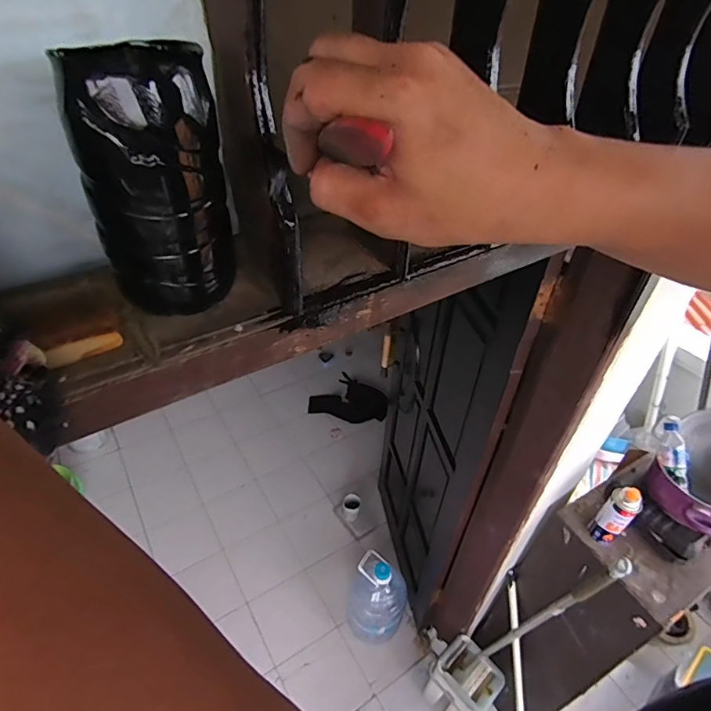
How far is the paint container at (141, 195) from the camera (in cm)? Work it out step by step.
Edge pixels: (125, 41), (181, 316)
Real span ~ 18.4 cm
Apparent span = sqrt((181 - 125)**2 + (316 - 41)**2) = 281 px
Focal length ~ 460 px
Depth = focal length * real span / apparent span = 460 * 18.4 / 281 = 30.1 cm
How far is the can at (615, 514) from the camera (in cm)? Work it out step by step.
Edge pixels: (637, 488), (595, 540)
Real span ~ 17.2 cm
Apparent span = sqrt((637 - 595)**2 + (540 - 488)**2) = 67 px
Depth = focal length * real span / apparent span = 460 * 17.2 / 67 = 118.1 cm
